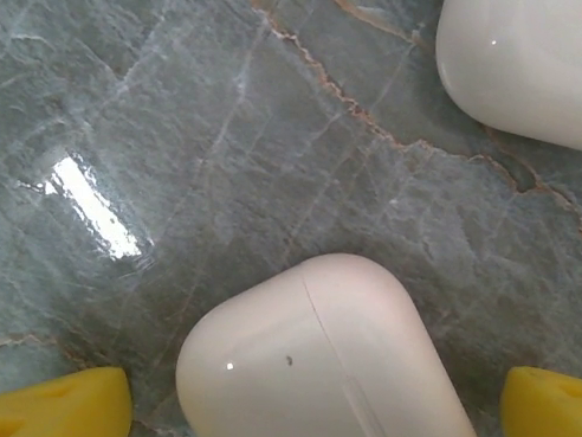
From where the picture was taken, the closed case near (334, 384) is about 0.073 meters away.
The actual distance between the surface at (329, 133) and the closed case near (334, 384) is close to 0.045 meters.
The scene depth at the surface at (329, 133) is 0.088 meters.
Of the surface at (511, 81) and the surface at (285, 258), the one in front from the camera's view is the surface at (511, 81).
The camera sees the surface at (487, 217) at a depth of 0.089 meters.
The direct distance between the surface at (347, 182) and the surface at (487, 217) works out to 0.029 meters.
Seen from the camera, the surface at (152, 389) lies at a depth of 0.097 meters.
